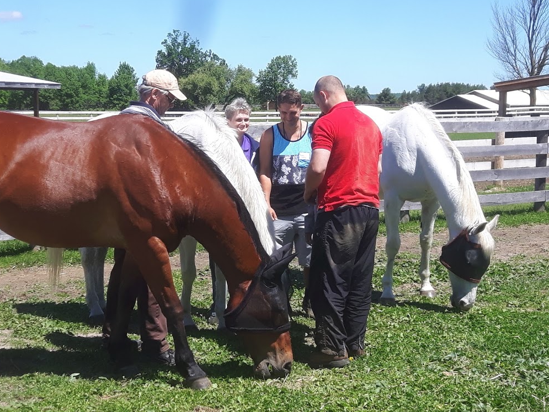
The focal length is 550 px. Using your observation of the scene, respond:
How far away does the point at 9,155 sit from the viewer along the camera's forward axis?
3769 millimetres

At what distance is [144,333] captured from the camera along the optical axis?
4.34 metres

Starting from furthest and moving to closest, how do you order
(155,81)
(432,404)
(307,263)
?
(307,263), (155,81), (432,404)

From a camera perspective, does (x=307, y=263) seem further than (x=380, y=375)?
Yes

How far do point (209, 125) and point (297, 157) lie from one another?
97 centimetres

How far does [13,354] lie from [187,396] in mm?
1687

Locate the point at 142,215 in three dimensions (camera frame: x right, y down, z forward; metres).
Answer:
(-0.89, 0.06, 3.69)

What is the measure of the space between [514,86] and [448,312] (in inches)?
414

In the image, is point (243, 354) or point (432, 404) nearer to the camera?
point (432, 404)

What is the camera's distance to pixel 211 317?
5193 mm

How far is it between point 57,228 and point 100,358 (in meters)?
1.16

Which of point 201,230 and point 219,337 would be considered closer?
point 201,230

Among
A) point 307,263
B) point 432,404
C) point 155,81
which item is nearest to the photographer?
point 432,404

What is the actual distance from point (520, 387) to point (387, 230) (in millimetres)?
2561

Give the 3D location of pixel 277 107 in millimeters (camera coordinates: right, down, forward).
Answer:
(30, -897, 4957)

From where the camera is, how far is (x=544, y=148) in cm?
1041

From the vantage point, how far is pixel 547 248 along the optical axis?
770cm

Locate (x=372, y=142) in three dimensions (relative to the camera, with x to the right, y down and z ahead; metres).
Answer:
(0.75, -0.49, 4.18)

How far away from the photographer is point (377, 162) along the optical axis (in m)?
4.27

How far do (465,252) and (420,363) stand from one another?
1.55 meters

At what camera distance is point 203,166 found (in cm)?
390

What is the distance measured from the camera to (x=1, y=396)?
3.59 m

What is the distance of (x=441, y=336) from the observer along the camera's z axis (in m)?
4.53
